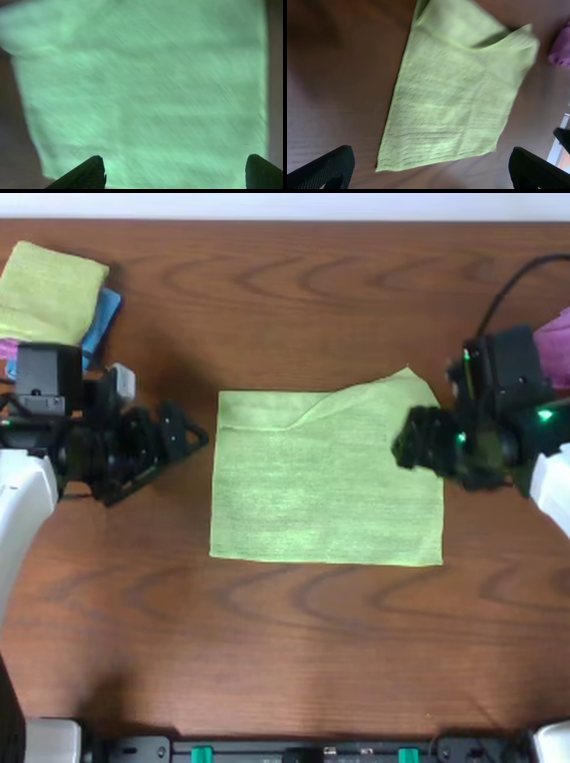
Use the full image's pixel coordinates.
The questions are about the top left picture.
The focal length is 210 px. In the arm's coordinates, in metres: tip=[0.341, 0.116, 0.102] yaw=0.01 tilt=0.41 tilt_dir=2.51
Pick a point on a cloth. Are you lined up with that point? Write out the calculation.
Cloth: pixel (142, 90)
Spot straight below the gripper: (212, 111)
Offset right in the picture ≈ -0.075 m
Offset up in the picture ≈ 0.017 m
Picture right, in the arm's axes = (cos(yaw), sin(yaw)) = (cos(0.01), sin(0.01)) = (1.000, 0.010)
Picture up, in the arm's axes = (-sin(yaw), cos(yaw)) = (-0.010, 1.000)
Move = offset right * picture right + offset up * picture up = -0.075 * (1.000, 0.010) + 0.017 * (-0.010, 1.000) = (-0.075, 0.016) m
New position = tip + move = (0.341, 0.116) + (-0.075, 0.016) = (0.266, 0.132) m
Length of the move = sqrt((-0.075)^2 + 0.016^2) = 0.077 m
Lined up (within 0.02 m)? 0.077 >= 0.02, so no
